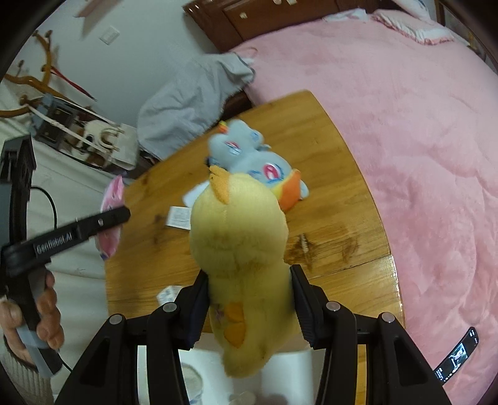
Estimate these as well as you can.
Q1. Which direction word would guide someone correctly about where the yellow plush chick is relative to the pink packet near (109, 203), left or right?
[a] right
[b] left
A1. [a] right

Q2. After turning the image 90 degrees counterclockwise, is the pink packet near (109, 203) below or above the yellow plush chick?
[a] above
[b] below
A2. [b] below

